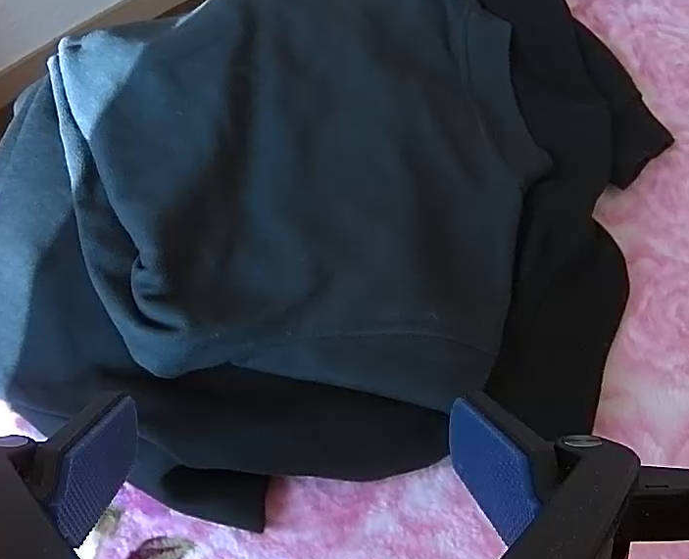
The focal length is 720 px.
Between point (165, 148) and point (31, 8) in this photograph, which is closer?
point (165, 148)

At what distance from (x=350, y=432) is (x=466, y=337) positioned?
0.076 metres

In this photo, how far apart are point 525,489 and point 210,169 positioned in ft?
1.035

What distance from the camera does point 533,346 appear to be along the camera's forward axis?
37.8 cm

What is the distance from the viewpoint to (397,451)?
0.371 m

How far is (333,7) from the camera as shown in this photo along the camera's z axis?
1.404ft

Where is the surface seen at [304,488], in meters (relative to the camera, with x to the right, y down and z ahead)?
(-0.020, 0.112, 0.382)

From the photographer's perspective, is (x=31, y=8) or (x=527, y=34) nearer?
(x=527, y=34)

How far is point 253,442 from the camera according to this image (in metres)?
0.370

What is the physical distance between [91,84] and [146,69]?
34 millimetres

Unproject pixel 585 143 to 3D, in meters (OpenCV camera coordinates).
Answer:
(0.144, -0.078, 0.413)

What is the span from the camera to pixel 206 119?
39.2cm

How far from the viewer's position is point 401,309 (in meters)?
0.367

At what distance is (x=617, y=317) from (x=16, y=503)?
366 millimetres

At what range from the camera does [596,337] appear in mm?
383

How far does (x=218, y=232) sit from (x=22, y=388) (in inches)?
5.70

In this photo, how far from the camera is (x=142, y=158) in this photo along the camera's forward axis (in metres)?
0.378

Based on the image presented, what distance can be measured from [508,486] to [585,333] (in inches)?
11.69

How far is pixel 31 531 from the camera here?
7.0cm

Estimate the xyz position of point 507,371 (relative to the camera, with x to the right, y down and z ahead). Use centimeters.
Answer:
(8.5, 4.8, 37.2)
